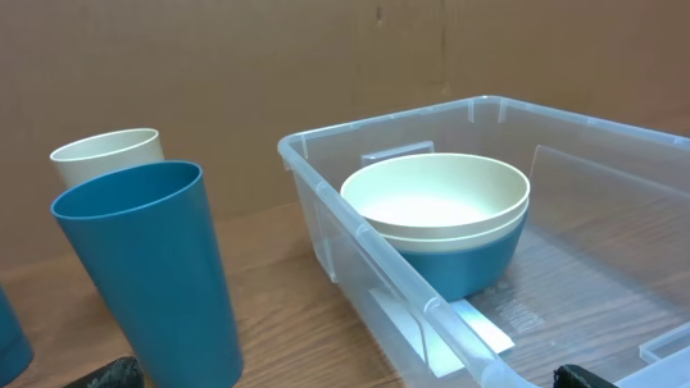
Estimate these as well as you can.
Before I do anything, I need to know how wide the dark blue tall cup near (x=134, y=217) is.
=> 3.0 inches
